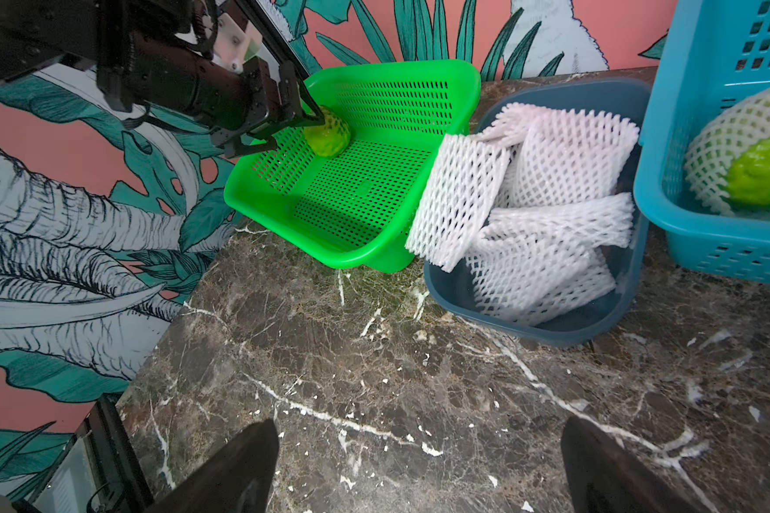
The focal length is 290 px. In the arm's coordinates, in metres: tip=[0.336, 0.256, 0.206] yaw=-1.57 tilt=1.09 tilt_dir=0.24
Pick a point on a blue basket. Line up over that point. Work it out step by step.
Blue basket: pixel (734, 259)
Going straight down, the gripper lands at: (509, 461)
Offset right in the picture ≈ 0.175 m
Offset up in the picture ≈ 0.108 m
Picture right, in the arm's axes = (cos(yaw), sin(yaw)) = (cos(-1.57), sin(-1.57)) = (0.001, -1.000)
Picture up, in the arm's axes = (-sin(yaw), cos(yaw)) = (1.000, 0.001)
Move = offset right · picture right + offset up · picture up = 0.175 · (0.001, -1.000) + 0.108 · (1.000, 0.001) = (0.108, -0.175) m
Goal = tip + move = (0.336, 0.256) + (0.108, -0.175) = (0.444, 0.081) m
Length of the move = √(0.108² + (-0.175)²) = 0.206 m
Already lined up (within 0.02 m)? 0.206 ≥ 0.02, so no
